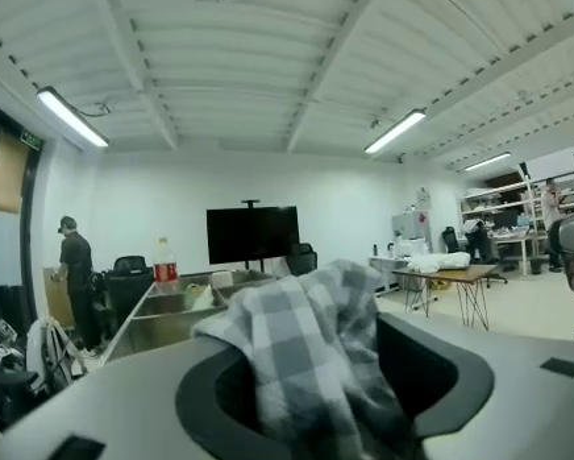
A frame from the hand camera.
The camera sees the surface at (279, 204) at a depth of 11 ft.
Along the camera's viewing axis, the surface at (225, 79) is 6 ft out.
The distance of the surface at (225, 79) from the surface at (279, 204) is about 6 ft.
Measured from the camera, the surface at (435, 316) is 7 ft away.
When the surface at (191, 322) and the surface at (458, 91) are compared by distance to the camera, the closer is the surface at (191, 322).
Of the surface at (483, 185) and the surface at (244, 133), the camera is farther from the surface at (483, 185).
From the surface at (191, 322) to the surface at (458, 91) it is 11 ft.
